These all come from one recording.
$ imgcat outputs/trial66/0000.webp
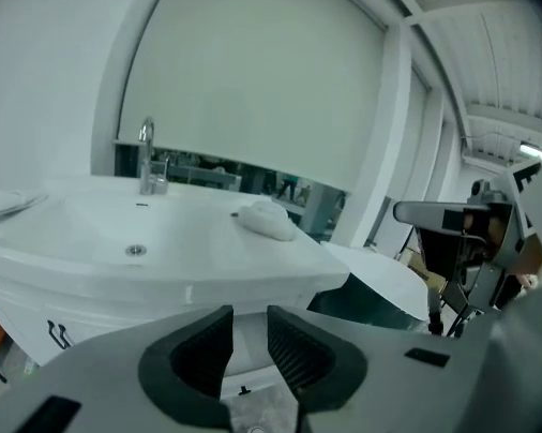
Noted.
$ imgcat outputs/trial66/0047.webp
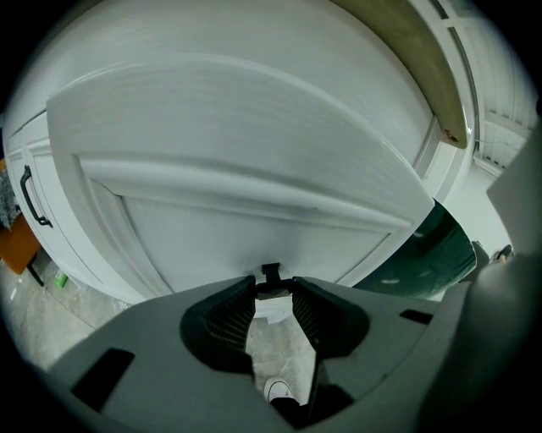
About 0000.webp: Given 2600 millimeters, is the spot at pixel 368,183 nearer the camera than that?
yes
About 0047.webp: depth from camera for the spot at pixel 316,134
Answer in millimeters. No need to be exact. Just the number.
53
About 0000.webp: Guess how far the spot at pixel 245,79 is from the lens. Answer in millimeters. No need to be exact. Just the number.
660
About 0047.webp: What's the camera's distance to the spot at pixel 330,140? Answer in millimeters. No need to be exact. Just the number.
56
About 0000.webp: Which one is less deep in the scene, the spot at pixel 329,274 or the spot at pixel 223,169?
spot at pixel 329,274
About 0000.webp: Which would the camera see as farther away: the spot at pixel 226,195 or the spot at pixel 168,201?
spot at pixel 226,195
